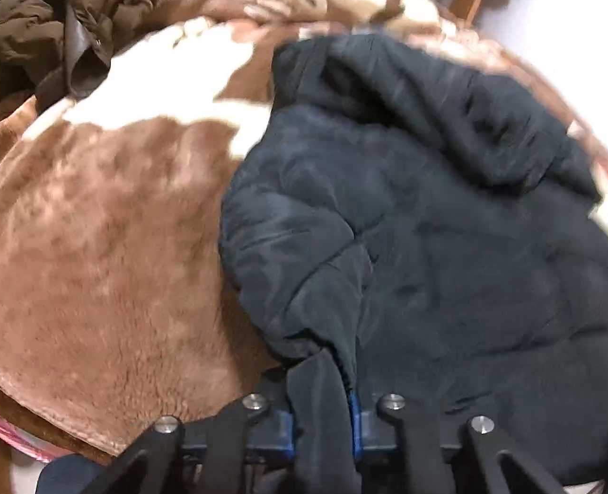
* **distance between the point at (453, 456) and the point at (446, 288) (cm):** 12
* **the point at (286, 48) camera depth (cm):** 29
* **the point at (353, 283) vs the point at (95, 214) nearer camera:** point at (353, 283)
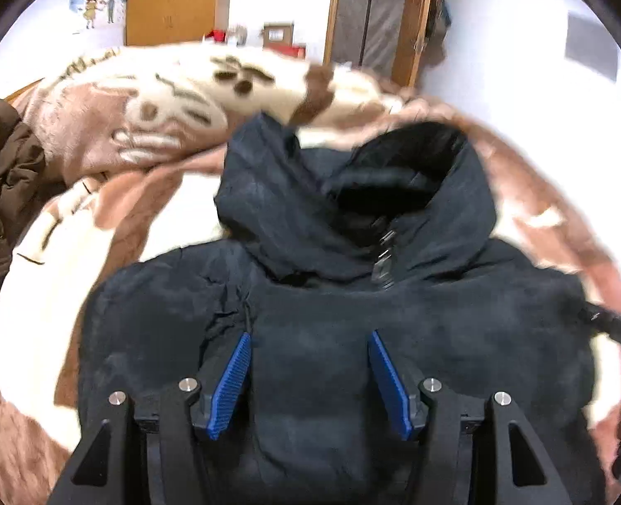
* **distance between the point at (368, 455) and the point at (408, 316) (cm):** 9
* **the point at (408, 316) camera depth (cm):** 15
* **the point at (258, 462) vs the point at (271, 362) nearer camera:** point at (258, 462)
